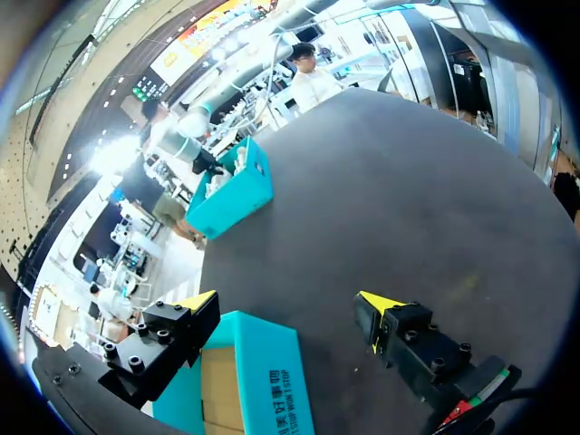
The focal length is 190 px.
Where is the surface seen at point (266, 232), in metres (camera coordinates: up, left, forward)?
(-0.028, 0.058, 0.525)

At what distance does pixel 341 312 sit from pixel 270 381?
0.528 ft

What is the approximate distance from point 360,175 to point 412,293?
1.021ft

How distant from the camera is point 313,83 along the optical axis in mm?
1168

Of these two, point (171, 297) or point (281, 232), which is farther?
point (171, 297)

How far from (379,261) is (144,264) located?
5714mm

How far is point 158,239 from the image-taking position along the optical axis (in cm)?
447.0

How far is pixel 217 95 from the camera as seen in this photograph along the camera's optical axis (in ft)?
1.88

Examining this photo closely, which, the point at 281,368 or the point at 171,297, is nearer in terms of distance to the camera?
the point at 281,368

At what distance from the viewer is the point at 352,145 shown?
0.54 meters

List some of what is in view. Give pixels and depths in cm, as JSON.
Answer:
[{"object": "shoebox", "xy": [230, 196], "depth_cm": 57.8}, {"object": "empty box", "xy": [263, 372], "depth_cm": 18.7}]

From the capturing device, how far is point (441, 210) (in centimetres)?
27.0

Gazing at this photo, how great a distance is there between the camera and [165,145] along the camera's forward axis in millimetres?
552

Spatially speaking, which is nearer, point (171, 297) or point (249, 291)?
point (249, 291)

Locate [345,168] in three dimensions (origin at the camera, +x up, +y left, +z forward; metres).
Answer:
(0.148, -0.158, 0.496)

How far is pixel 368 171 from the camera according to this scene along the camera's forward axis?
43.9 cm

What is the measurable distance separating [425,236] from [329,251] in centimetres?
19.0

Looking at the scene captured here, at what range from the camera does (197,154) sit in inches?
26.11
